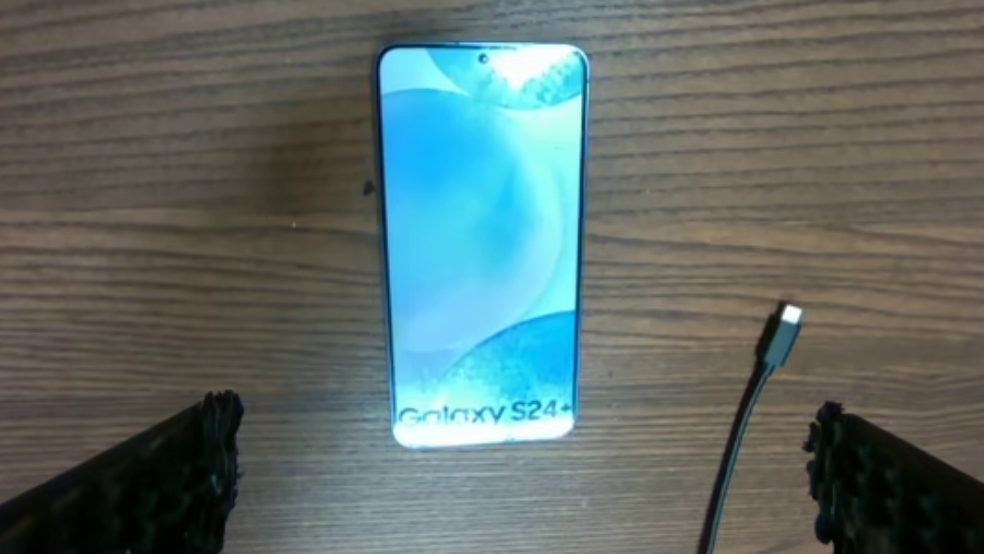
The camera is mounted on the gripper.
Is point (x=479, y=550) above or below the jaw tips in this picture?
Point (x=479, y=550) appears below the jaw tips in the picture.
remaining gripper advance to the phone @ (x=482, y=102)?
Roughly 14.0 cm.
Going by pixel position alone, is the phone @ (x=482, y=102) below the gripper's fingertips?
No.
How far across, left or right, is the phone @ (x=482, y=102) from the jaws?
Something like 1.8 cm to the left.
